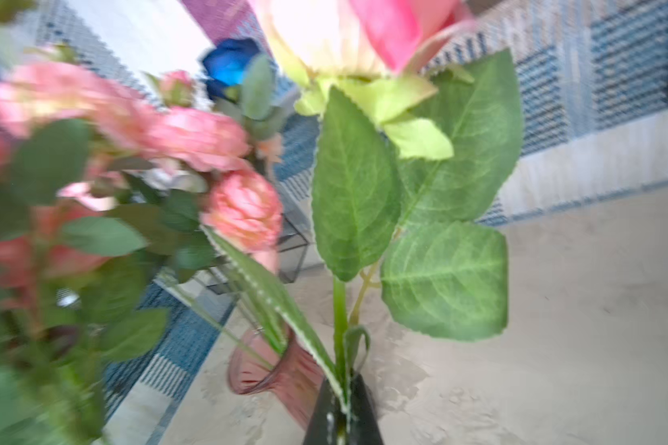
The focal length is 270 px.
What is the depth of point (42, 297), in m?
0.16
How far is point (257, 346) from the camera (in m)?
0.35
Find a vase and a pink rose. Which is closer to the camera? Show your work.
Vase: pixel (293, 379), depth ≈ 32.3 cm
Pink rose: pixel (196, 136), depth ≈ 19.7 cm
Depths: 19.7 < 32.3
Closer to the camera: pink rose
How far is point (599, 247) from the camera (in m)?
0.40
